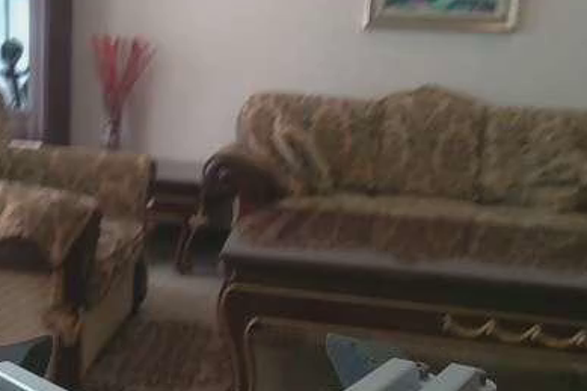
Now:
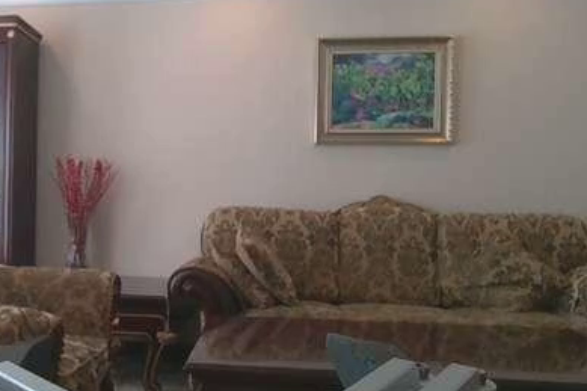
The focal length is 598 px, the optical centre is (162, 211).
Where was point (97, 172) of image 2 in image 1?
[134, 51]
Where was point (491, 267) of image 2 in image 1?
[538, 166]
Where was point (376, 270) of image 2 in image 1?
[416, 164]
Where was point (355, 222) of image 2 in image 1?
[399, 114]
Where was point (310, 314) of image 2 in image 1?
[344, 206]
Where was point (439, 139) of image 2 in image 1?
[501, 25]
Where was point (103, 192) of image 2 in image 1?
[140, 72]
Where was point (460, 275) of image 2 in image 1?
[505, 172]
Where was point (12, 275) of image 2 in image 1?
[49, 156]
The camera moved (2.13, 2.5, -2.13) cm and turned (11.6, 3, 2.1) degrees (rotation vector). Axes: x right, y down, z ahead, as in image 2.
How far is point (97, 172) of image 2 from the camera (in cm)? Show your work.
In image 1: (134, 51)
Lens distortion: small
Corrected for the turn = (134, 51) rotated by (-11.6, -3, -2.1) degrees = (100, 177)
Disparity in y = 177 - 172 = 5 px, too small to triangulate
Estimated depth ≈ 382.8 cm
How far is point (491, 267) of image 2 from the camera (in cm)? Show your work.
In image 1: (538, 166)
Lens distortion: small
Corrected for the turn = (538, 166) rotated by (-11.6, -3, -2.1) degrees = (497, 274)
Disparity in y = 274 - 267 = 7 px, too small to triangulate
Estimated depth ≈ 308.0 cm
